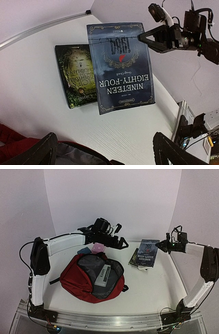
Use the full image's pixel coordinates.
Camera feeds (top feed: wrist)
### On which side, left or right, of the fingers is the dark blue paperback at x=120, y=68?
right

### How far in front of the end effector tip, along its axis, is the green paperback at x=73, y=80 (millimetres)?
240 mm

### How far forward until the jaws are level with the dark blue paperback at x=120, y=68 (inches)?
7.4 in

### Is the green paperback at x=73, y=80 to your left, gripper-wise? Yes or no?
yes

